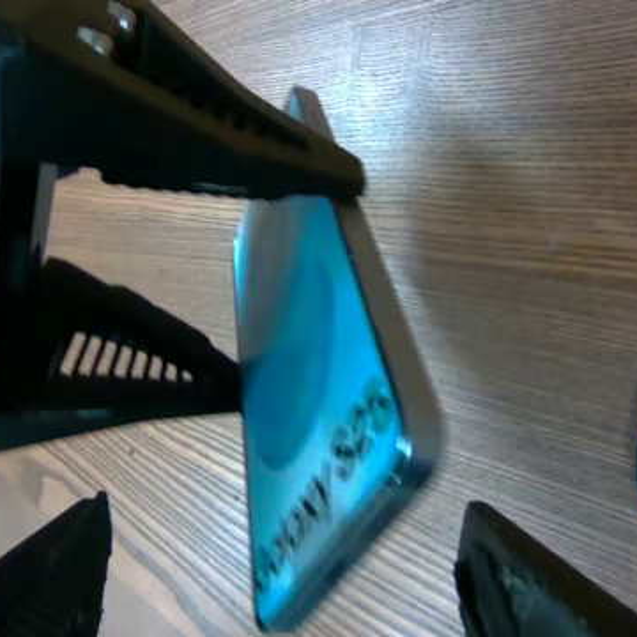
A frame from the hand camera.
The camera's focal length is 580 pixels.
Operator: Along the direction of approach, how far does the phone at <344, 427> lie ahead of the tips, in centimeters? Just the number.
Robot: 0.6
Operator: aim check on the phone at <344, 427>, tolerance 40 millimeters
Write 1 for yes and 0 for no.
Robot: 1
